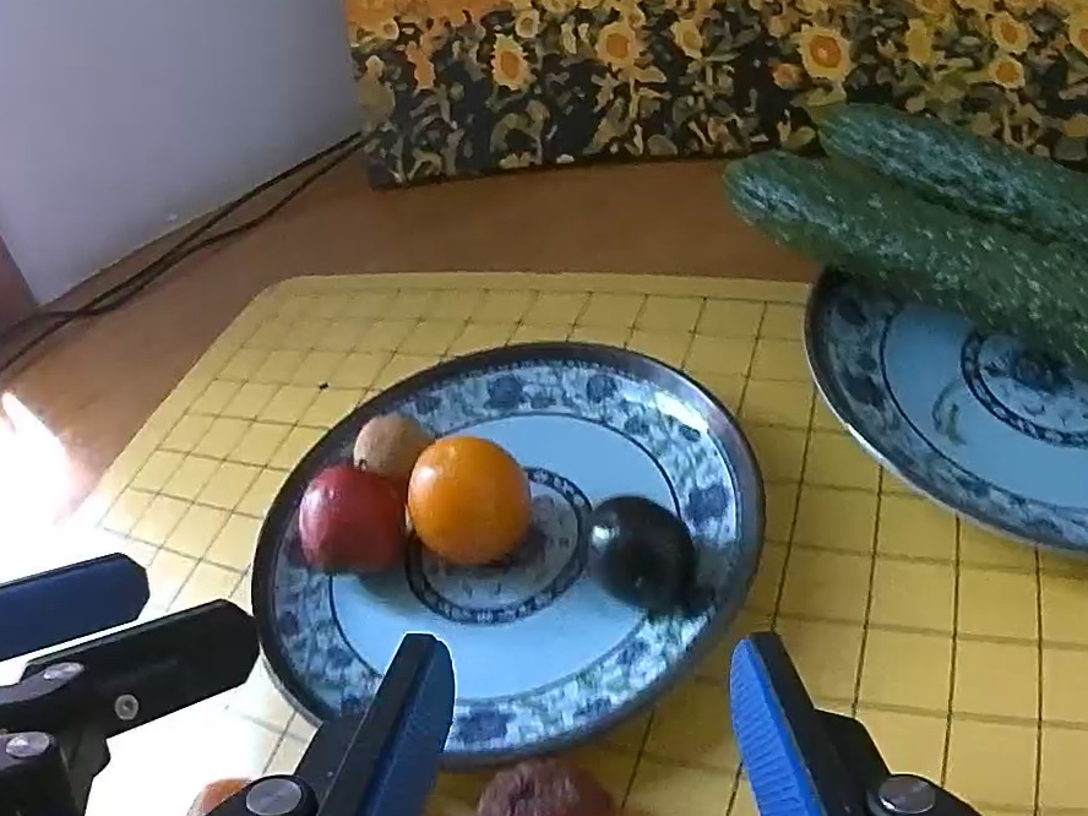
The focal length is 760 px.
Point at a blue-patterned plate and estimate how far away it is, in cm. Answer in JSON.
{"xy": [718, 543], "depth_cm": 19.4}
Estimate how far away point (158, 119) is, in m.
0.430
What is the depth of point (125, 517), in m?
0.258
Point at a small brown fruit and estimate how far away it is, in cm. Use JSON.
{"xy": [390, 445], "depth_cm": 21.6}
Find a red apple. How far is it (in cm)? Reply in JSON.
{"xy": [351, 518], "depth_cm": 19.3}
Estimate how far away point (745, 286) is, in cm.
28.8
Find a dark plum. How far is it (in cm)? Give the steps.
Location: (638, 545)
Edge pixels: (646, 498), (646, 614)
Size in the image = 614 - 498 = 116 px
Real size: about 2.9 cm
Depth = focal length * real size / size in the image = 760 * 2.9 / 116 = 19.0 cm
